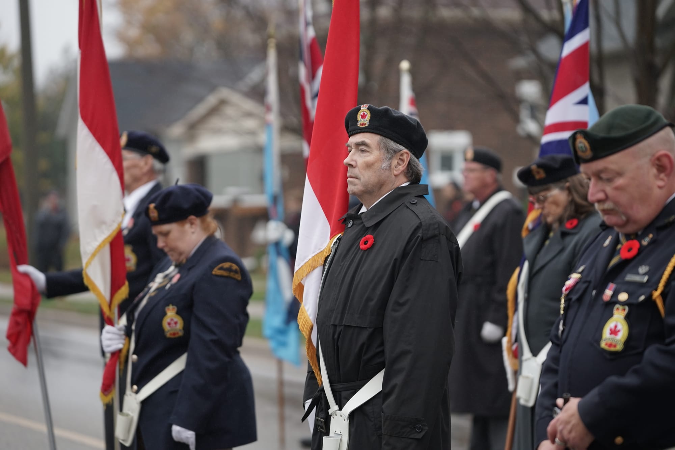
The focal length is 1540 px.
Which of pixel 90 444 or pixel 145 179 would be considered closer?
pixel 145 179

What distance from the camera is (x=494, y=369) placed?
11.1 meters

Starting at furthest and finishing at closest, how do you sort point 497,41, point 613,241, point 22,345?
point 497,41 → point 22,345 → point 613,241

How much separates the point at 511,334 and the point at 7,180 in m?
3.36

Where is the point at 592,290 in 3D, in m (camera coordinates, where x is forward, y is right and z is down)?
(5.43, 0.90, 0.23)

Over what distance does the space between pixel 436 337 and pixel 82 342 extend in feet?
62.5

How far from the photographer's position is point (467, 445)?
13211 mm

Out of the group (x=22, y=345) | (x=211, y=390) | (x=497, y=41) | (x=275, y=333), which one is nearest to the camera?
(x=211, y=390)

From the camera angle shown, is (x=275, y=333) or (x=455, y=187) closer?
(x=275, y=333)

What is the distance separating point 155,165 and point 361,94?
14.2 m

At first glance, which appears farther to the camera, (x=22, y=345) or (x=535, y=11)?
(x=535, y=11)

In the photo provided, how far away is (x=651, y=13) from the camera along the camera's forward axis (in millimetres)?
13445

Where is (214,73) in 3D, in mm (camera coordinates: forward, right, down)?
(47875, -3818, -4716)

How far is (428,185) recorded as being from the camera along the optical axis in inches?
280

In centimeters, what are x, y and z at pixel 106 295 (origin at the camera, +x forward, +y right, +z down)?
(881, -132, 41)

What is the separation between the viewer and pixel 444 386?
5.93 m

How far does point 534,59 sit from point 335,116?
10.9 metres

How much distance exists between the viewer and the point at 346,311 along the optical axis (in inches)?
242

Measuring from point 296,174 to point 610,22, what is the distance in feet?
96.1

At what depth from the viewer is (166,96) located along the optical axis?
74.6 m

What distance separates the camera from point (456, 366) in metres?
11.3

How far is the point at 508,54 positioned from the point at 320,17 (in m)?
13.9

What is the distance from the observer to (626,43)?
45.2 ft
